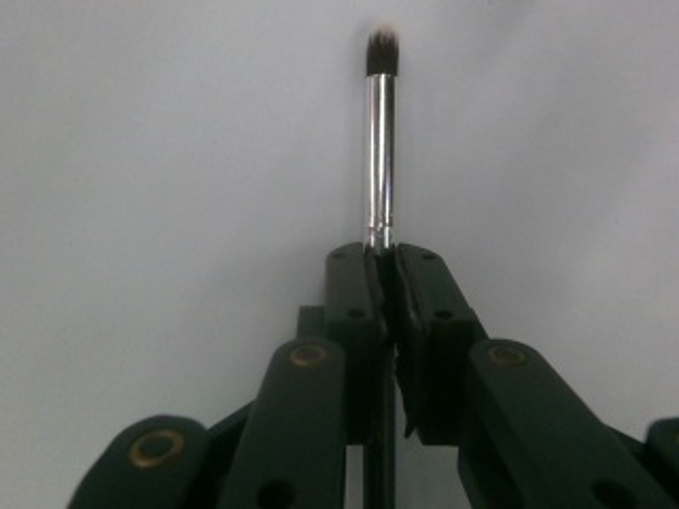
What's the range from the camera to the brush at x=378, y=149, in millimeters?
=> 108 mm.
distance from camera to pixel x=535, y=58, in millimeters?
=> 113 mm.
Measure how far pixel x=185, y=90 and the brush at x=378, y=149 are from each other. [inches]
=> 1.8 in.
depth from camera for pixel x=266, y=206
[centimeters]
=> 10.9 cm.
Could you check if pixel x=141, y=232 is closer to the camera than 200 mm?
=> Yes.
